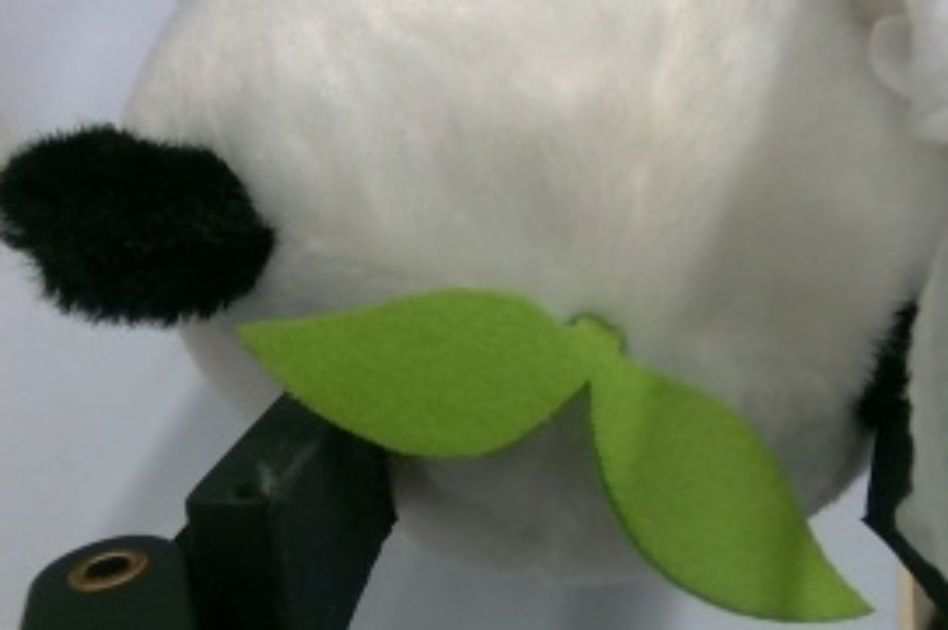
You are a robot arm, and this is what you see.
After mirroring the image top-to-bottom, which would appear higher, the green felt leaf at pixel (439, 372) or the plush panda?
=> the green felt leaf
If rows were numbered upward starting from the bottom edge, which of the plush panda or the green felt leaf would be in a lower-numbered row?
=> the green felt leaf
